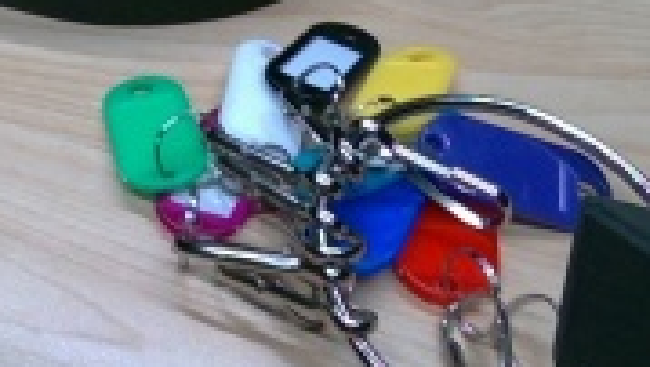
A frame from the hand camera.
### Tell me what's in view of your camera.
A bunch of colourful tags with silver metal clips and a large ring lies on a pale wood-grain surface, with dark shapes at the edges of the view.

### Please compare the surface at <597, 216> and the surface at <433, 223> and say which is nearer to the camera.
The closer one is the surface at <597, 216>.

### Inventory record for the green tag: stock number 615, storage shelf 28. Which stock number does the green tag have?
Stock number 615.

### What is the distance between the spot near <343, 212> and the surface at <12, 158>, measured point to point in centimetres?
It's about 8.2 centimeters.

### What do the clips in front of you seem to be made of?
They seem to be made of shiny, silver-coloured metal.

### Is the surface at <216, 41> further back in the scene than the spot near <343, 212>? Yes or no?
yes

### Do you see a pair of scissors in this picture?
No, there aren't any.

